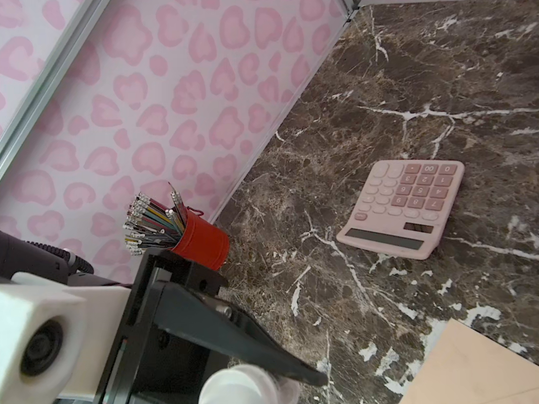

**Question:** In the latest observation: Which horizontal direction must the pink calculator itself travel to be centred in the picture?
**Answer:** Left.

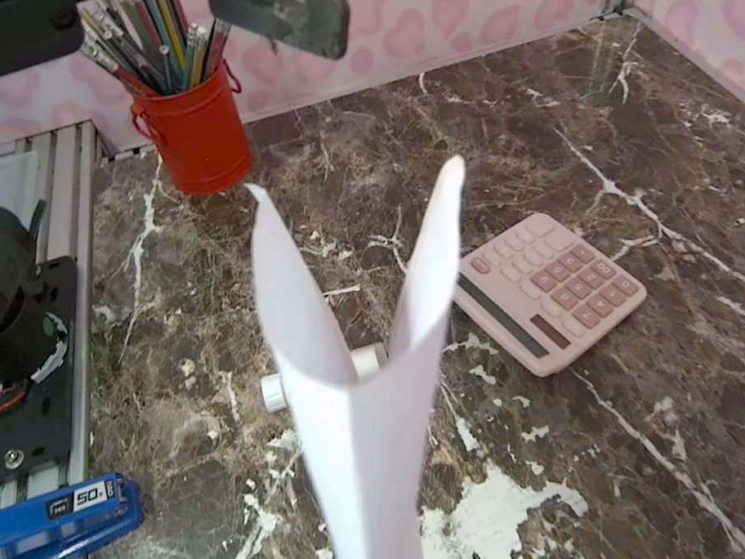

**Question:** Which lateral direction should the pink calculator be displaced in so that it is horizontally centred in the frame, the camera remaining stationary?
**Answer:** Left.

